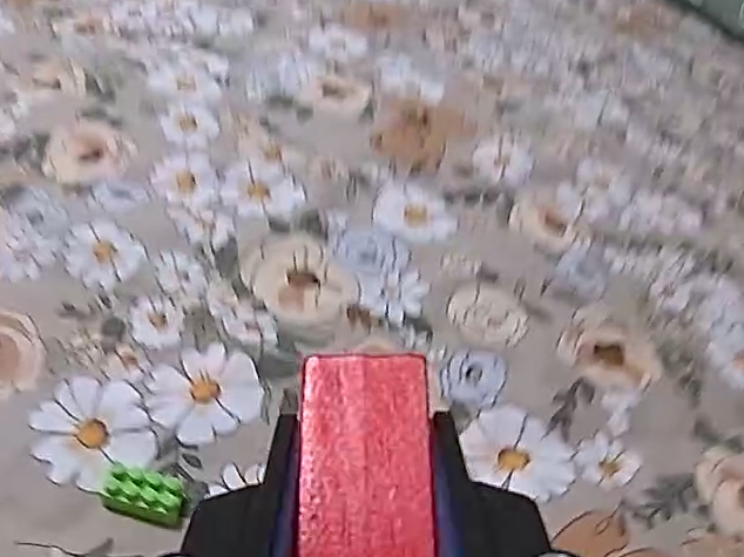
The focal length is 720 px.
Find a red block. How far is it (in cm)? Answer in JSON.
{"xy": [366, 462], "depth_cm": 10.2}
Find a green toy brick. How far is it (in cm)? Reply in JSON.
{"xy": [137, 494], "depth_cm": 36.6}
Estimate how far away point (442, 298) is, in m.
0.554
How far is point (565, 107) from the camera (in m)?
0.893
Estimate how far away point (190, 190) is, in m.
0.591
